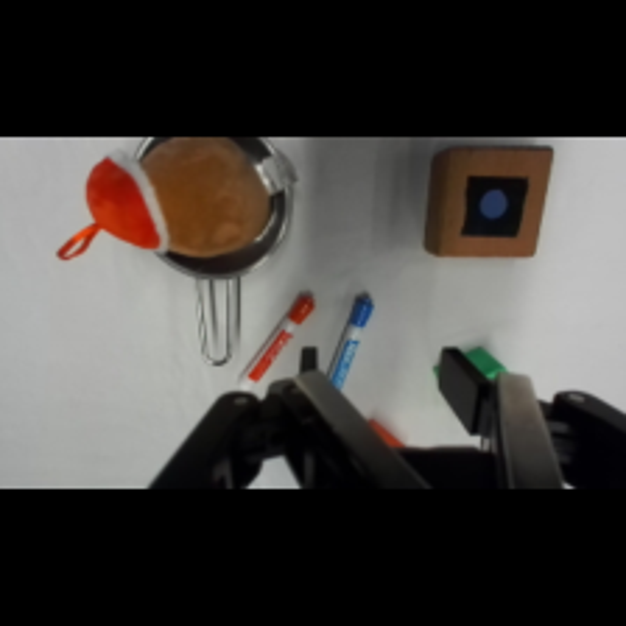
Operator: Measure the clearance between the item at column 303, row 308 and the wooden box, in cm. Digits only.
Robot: 11.6
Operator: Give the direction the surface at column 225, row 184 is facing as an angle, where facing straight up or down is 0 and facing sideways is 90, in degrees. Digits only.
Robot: 36
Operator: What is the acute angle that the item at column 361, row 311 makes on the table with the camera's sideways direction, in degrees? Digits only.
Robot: 72
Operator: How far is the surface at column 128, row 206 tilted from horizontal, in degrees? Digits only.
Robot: 4
